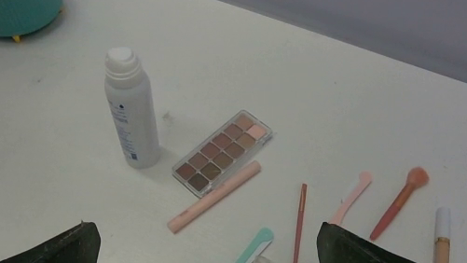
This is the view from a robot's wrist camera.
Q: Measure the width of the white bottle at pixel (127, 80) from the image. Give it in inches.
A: 1.6 inches
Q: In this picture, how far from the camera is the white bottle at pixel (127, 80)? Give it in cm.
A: 32.3 centimetres
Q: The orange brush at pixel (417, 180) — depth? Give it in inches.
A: 16.9 inches
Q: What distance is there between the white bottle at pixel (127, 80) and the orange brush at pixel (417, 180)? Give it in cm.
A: 34.7 centimetres
